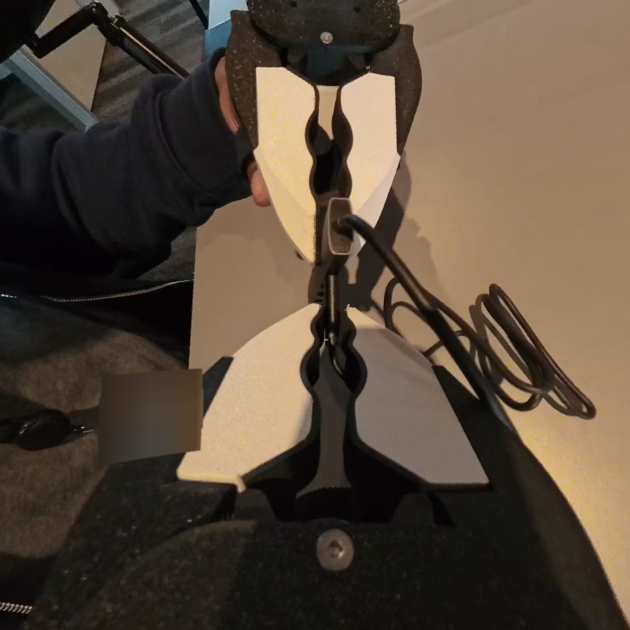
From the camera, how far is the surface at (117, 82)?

221.4 cm from the camera.

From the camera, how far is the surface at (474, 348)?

18.7 cm from the camera.

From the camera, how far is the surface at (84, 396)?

29.0 cm from the camera.

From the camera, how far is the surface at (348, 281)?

23.5 cm from the camera.

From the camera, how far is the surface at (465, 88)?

25.7 cm from the camera.

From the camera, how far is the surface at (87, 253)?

36.4 cm from the camera.

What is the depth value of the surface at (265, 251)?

I'd estimate 27.4 cm.

